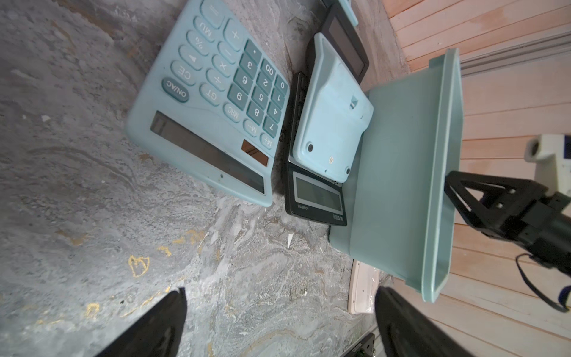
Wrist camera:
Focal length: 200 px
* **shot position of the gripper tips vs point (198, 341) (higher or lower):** Higher.
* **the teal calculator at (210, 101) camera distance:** 5.9 inches.
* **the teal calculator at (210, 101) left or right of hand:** Left.
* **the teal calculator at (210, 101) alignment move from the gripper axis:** Left: 2.1 inches, up: 2.8 inches.
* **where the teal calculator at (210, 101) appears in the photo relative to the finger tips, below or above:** Above.
